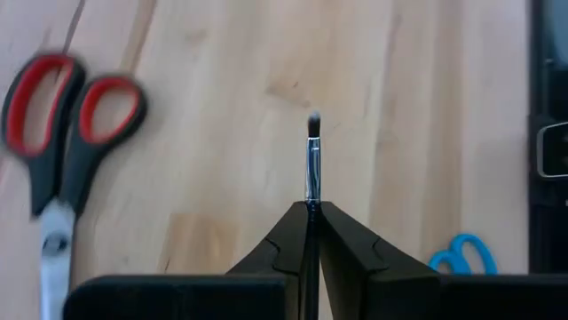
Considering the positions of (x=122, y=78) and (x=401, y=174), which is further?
(x=401, y=174)

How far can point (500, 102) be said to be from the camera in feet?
0.779

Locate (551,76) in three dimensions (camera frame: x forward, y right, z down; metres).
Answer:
(0.250, 0.233, -0.076)

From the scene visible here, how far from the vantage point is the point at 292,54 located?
0.208 m

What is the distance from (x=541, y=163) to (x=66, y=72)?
0.351 m

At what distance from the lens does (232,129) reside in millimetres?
193

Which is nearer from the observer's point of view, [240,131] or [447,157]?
[240,131]

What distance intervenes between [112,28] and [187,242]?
0.485ft

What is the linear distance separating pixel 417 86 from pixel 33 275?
0.282m

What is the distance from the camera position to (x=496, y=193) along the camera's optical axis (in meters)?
0.224

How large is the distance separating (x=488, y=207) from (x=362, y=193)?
0.345 ft

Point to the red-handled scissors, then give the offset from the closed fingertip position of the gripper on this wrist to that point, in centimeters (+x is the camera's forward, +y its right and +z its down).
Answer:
(58, 152), offset (5.8, -14.4, -2.5)

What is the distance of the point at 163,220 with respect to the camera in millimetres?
177

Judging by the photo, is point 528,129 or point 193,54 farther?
point 528,129

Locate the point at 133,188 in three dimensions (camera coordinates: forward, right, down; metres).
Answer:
(0.177, -0.094, 0.015)

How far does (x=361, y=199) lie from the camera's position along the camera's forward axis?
0.664 ft

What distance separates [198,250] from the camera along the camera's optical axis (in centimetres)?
17.8

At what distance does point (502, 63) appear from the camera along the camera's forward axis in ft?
0.800
